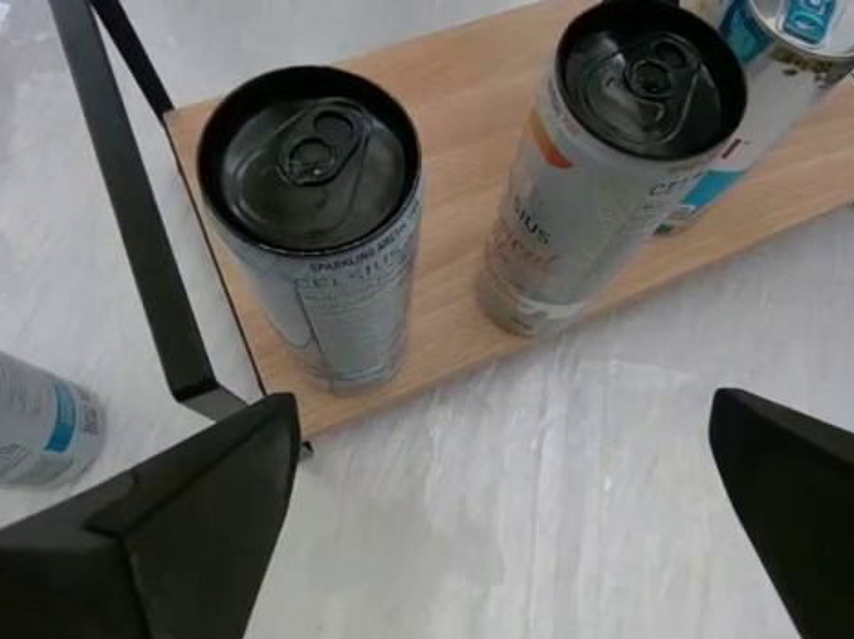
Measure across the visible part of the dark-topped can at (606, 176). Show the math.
True span ≈ 5.2 cm
Opposite edges: (527, 119), (664, 218)
Span in the image = √((664 - 527)² + (218 - 119)²) = 169 px
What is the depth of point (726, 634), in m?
0.304
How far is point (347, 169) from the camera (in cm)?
14.8
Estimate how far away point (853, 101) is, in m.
0.365
